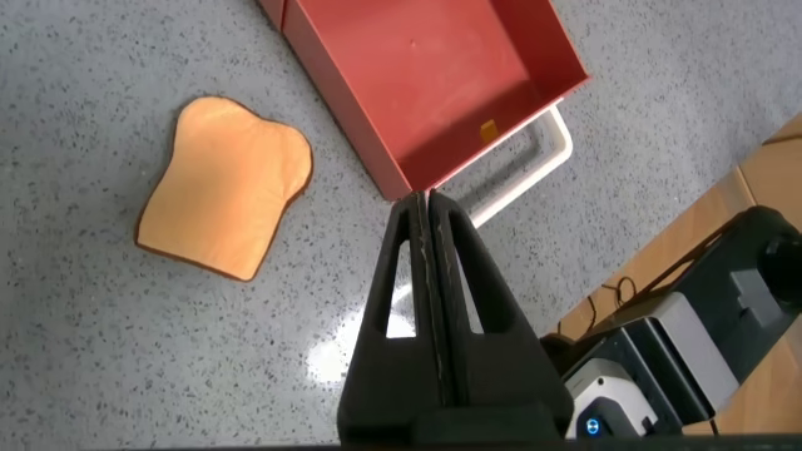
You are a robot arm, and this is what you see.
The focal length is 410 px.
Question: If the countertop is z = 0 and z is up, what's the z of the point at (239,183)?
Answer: 0.9 inches

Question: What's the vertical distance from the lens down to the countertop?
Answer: 12.6 inches

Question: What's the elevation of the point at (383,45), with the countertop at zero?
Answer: 0.0 inches

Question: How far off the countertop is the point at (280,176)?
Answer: 0.9 inches

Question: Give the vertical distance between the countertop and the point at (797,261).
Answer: 0.8 inches

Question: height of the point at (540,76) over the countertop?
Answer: 0.7 inches

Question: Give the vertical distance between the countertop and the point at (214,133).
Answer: 0.9 inches

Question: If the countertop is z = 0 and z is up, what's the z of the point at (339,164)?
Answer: 0.0 inches

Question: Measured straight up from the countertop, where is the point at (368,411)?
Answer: 10.0 inches

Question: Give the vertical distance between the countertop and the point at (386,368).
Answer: 9.8 inches

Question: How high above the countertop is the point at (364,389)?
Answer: 9.9 inches

